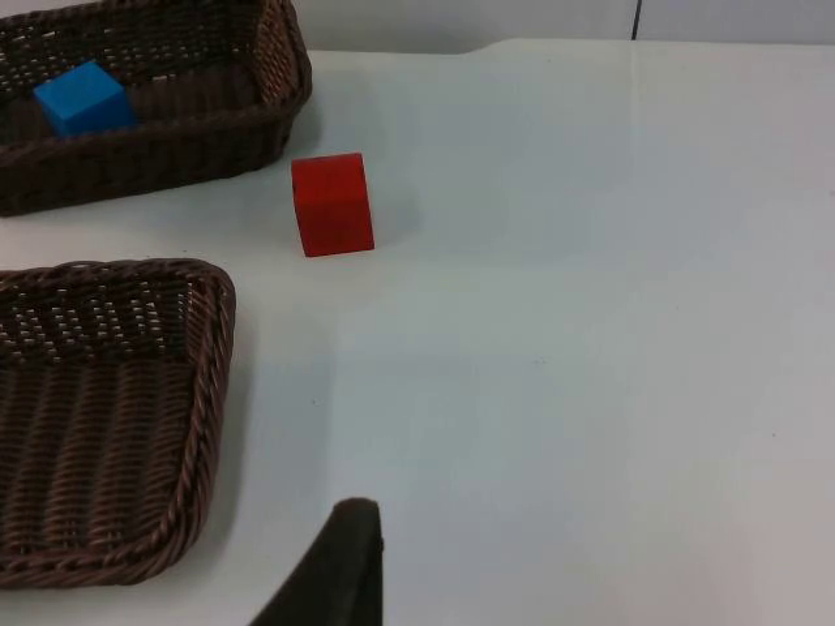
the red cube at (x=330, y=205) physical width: 48 mm
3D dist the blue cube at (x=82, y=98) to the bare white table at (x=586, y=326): 389 mm
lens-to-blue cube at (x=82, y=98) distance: 574 mm
